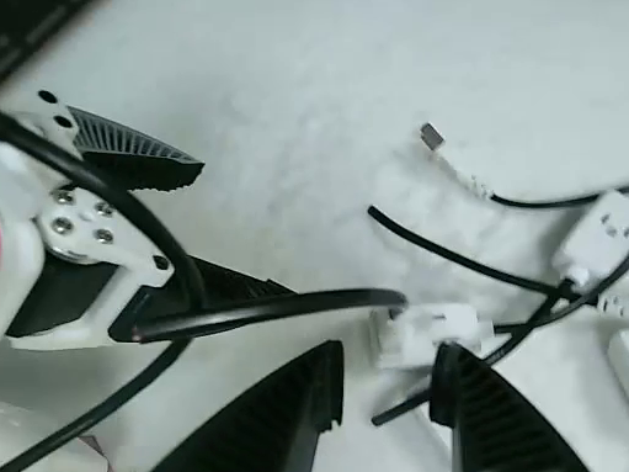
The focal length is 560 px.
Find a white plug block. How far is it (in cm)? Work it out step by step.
Pixel: (601, 239)
Edge pixels: (579, 222), (623, 259)
Size in pixels = √((623 - 579)² + (259 - 222)²) = 57 px
Physical size ≈ 2.6 cm
Depth = focal length · physical size / size in pixels = 560 · 2.6 / 57 = 25.5 cm
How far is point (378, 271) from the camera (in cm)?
28.9
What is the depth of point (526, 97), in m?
0.332
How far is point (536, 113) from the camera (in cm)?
32.6
